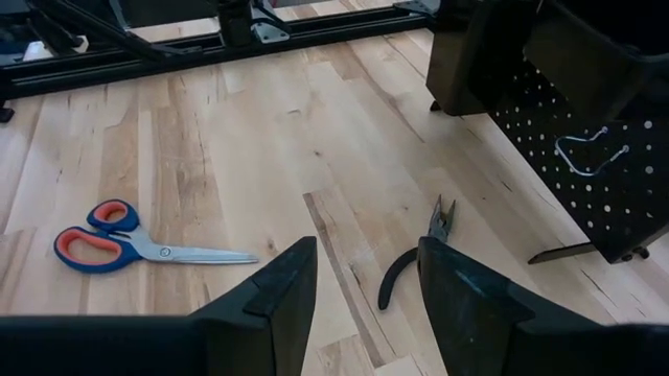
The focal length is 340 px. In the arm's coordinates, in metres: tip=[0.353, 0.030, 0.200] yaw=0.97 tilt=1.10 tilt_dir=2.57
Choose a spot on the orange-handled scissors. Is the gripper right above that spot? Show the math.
Orange-handled scissors: at (121, 238)
Where the gripper would land: below the image
Offset right in the image ≈ -0.237 m
Offset up in the image ≈ 0.131 m
Image right, in the arm's axes = (cos(yaw), sin(yaw)) = (cos(0.97), sin(0.97)) = (0.565, 0.825)
Image up, in the arm's axes = (-sin(yaw), cos(yaw)) = (-0.825, 0.565)
Move = offset right × image right + offset up × image up = -0.237 × (0.565, 0.825) + 0.131 × (-0.825, 0.565) = (-0.242, -0.122) m
Goal = tip + move = (0.353, 0.030) + (-0.242, -0.122) = (0.111, -0.092) m
Distance to move = √((-0.242)² + (-0.122)²) = 0.271 m
Lined up (within 0.02 m)? 0.271 ≥ 0.02, so no
